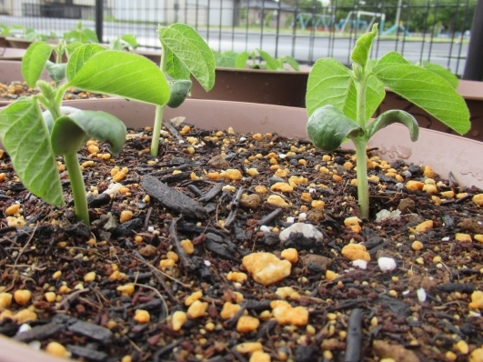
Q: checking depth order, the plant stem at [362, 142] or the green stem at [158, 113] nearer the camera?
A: the plant stem
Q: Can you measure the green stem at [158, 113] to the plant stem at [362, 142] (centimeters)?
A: 13 cm
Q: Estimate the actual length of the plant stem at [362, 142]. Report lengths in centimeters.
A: 8 cm
